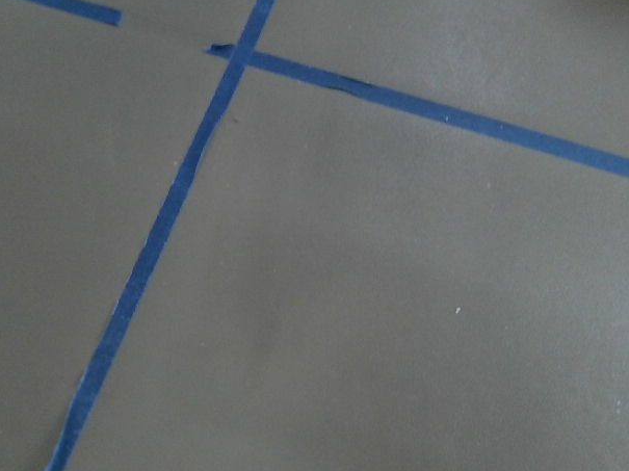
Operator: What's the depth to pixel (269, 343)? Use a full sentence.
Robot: The z-distance from the camera to pixel (269, 343) is 218 millimeters.
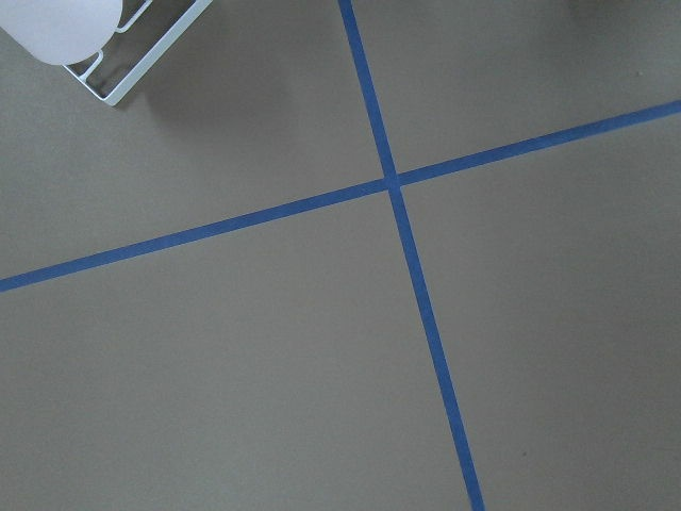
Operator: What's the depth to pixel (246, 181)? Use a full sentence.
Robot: The z-distance from the camera to pixel (246, 181) is 395 millimeters.
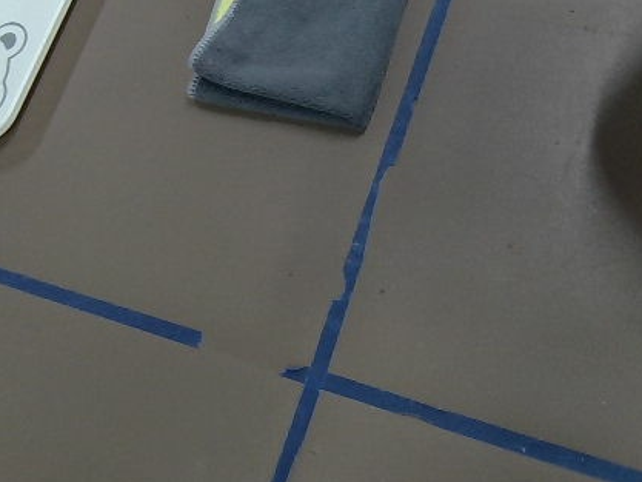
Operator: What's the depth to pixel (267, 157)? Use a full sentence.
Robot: The z-distance from the camera to pixel (267, 157) is 440 millimeters.
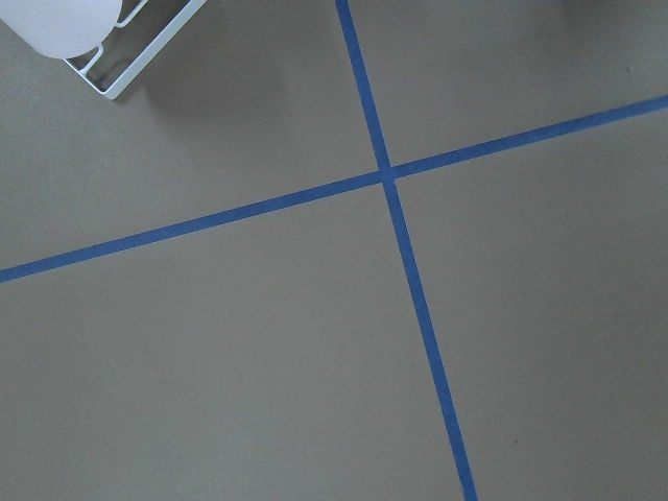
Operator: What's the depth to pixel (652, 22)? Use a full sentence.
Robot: The z-distance from the camera to pixel (652, 22) is 379 millimeters.
